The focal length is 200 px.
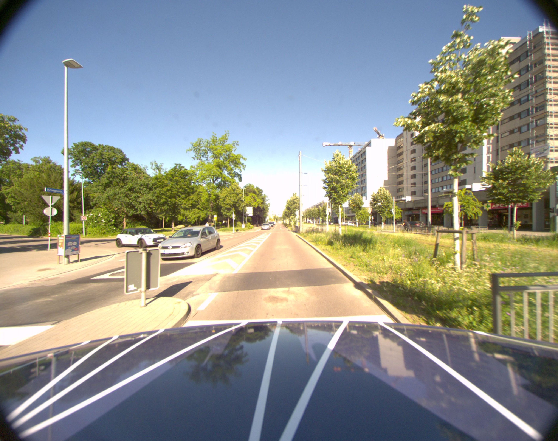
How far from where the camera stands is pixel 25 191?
31213 millimetres

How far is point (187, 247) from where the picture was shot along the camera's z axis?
8706 mm

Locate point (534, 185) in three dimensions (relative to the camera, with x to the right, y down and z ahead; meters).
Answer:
(16.04, -2.36, 12.36)

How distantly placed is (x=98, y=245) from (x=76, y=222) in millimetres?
22616

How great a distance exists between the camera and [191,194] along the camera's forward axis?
3453cm

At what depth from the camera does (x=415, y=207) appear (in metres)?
48.8

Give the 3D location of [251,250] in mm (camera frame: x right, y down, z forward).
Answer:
(-1685, 1645, 11685)

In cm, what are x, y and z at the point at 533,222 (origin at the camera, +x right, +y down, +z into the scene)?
(3526, -3, 2722)

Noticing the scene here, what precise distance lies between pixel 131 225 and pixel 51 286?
27441 millimetres

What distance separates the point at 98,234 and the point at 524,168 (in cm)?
4260

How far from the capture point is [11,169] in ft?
166

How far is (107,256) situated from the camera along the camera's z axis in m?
11.1

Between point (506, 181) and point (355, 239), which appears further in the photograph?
point (506, 181)

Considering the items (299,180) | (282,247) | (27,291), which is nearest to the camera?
(27,291)

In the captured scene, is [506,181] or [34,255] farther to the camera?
[506,181]

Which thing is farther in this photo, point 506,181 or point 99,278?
point 506,181

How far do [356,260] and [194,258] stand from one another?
22.6 ft

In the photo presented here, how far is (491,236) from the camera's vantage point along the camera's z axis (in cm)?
1361

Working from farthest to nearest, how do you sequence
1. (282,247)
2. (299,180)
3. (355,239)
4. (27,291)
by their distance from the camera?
(299,180), (282,247), (355,239), (27,291)

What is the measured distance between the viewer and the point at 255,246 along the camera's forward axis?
529 inches

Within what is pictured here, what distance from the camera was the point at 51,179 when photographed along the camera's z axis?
32.5m

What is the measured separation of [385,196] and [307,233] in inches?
686

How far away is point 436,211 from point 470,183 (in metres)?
11.2
